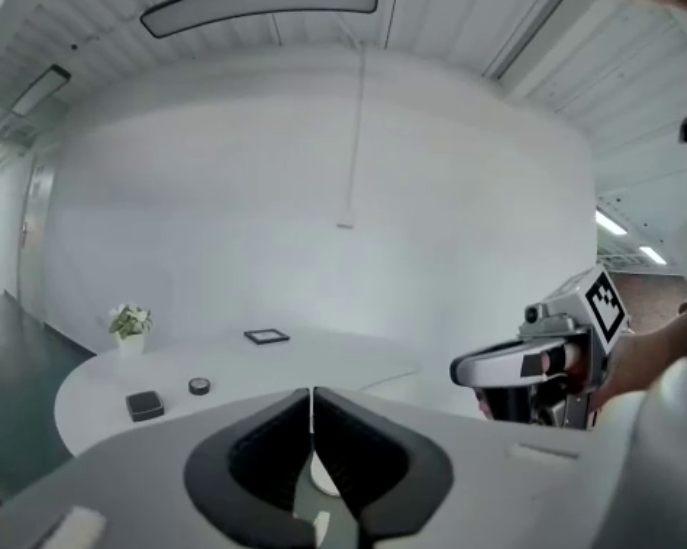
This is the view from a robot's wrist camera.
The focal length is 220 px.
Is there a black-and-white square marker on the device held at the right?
Yes, the device has a black-and-white square marker on it.

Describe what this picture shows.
A wide-angle view over a gripper's dark jaws shows a white table with a potted plant and a few small dark objects, a plain white wall behind it, and a hand holding another gripper device on the right.

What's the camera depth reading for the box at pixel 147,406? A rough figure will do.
Roughly 268 millimeters.

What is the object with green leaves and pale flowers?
It is a small potted plant in a white pot.

